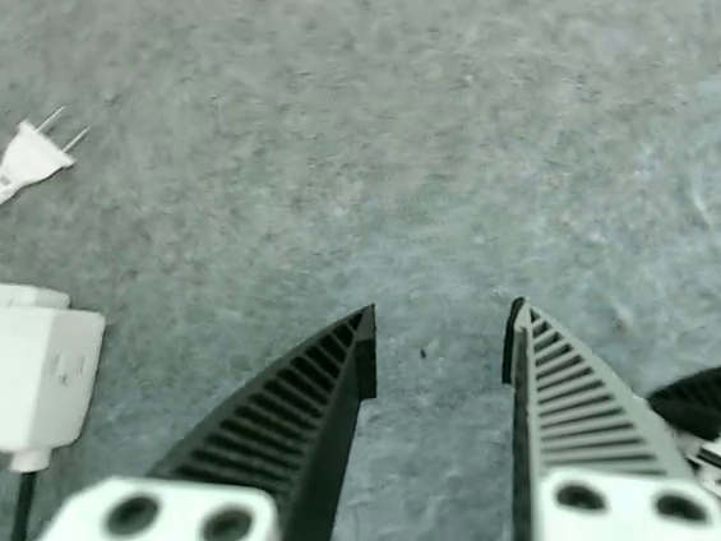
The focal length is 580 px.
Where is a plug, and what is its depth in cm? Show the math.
Pixel: (49, 346)
Endpoints: (52, 309), (52, 451)
Size in the image = 451 - 309 = 142 px
Physical size: about 5.0 cm
Distance from the camera = focal length * physical size / size in the image = 580 * 5.0 / 142 = 20.4 cm
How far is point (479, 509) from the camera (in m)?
0.179
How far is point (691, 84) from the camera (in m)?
0.207
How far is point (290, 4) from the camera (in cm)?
25.2
